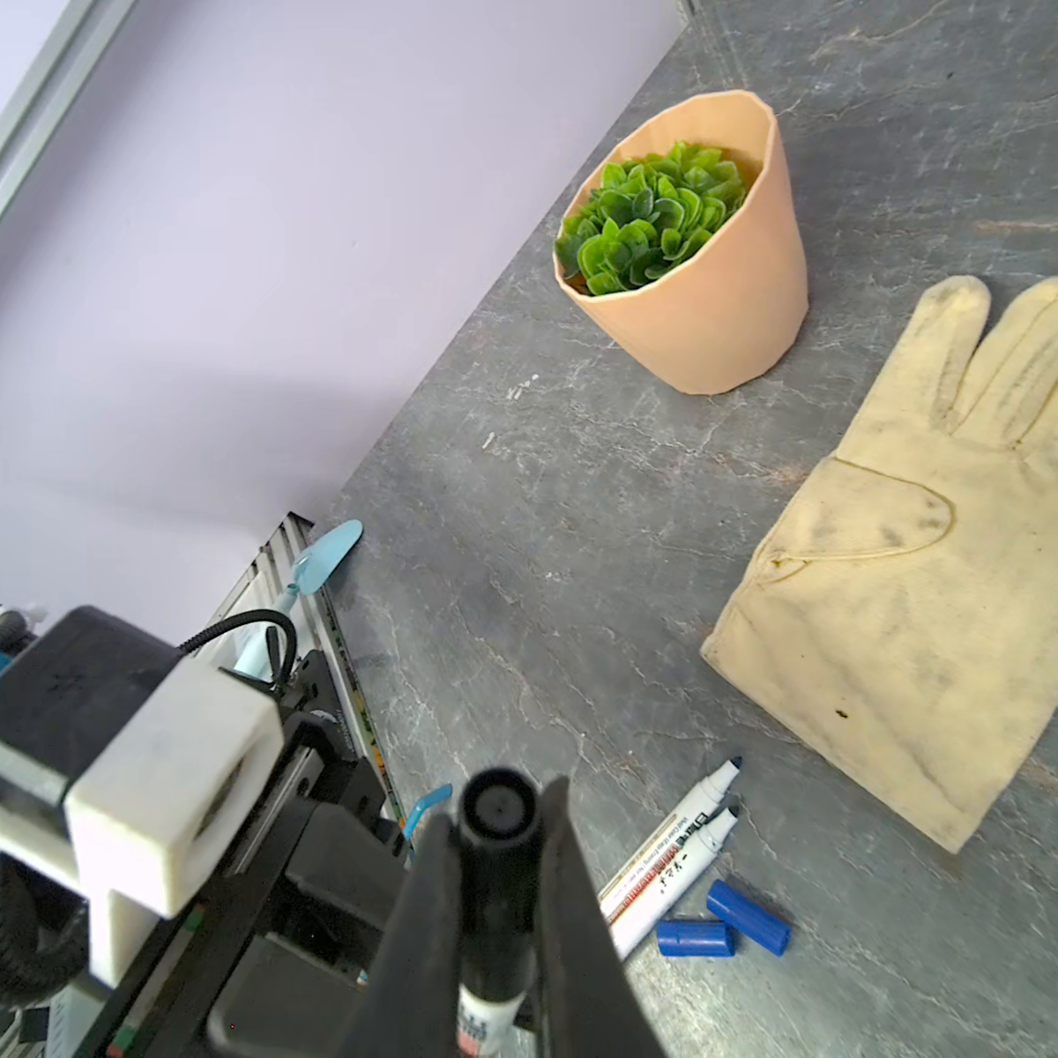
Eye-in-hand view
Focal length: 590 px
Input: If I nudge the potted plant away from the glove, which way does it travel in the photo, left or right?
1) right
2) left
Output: 2) left
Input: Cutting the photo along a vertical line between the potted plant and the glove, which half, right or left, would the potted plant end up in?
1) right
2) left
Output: 2) left
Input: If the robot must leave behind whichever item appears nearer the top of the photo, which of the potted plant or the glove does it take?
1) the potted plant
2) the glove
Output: 2) the glove
